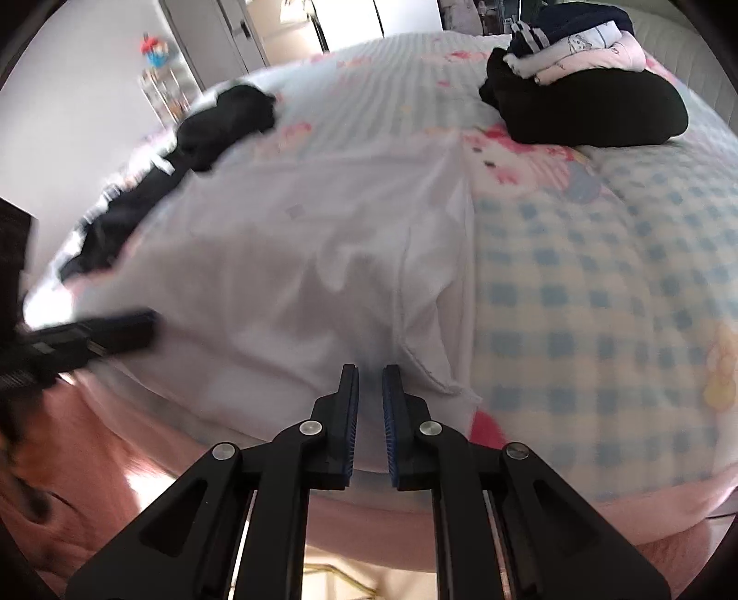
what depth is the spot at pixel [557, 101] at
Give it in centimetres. 20.5 centimetres
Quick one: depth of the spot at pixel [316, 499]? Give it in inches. 4.7 inches
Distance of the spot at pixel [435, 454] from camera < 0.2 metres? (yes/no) yes
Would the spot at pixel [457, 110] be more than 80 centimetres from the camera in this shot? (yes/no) no
